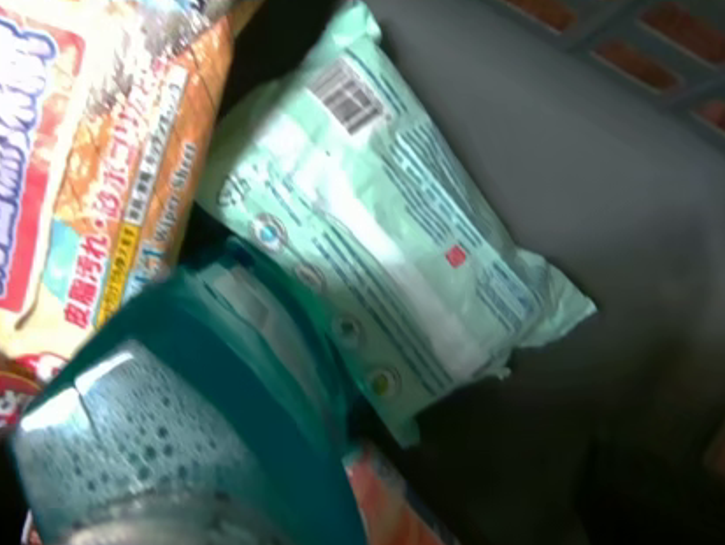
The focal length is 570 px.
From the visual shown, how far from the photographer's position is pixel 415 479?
0.21 meters

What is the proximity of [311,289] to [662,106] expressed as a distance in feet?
0.42

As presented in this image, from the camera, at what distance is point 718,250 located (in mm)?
209

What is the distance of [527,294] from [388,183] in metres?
0.06

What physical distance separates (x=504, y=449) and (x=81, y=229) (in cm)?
15.8

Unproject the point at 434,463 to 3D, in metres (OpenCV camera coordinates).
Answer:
(0.025, 0.067, 0.206)

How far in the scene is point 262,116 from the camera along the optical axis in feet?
0.57

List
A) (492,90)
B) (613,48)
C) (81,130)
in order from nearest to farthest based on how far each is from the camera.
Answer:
(81,130) → (613,48) → (492,90)

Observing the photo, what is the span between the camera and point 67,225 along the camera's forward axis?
152 mm

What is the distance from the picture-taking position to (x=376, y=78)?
0.576ft

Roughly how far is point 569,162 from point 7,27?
17.7cm

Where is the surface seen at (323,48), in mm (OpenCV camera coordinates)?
(-13, -71, 180)

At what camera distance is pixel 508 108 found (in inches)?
7.77

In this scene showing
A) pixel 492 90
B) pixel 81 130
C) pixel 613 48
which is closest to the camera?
pixel 81 130

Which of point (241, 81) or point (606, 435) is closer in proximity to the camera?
point (241, 81)

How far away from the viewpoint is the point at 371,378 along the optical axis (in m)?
0.18

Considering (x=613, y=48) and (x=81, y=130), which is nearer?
(x=81, y=130)

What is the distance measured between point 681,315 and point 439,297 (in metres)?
0.09

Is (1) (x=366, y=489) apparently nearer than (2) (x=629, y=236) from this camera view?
Yes

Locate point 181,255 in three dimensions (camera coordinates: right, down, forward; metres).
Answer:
(-0.059, -0.005, 0.180)

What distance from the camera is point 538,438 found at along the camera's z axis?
0.21 meters

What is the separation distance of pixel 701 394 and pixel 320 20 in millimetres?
183

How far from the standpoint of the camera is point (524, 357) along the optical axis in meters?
0.21
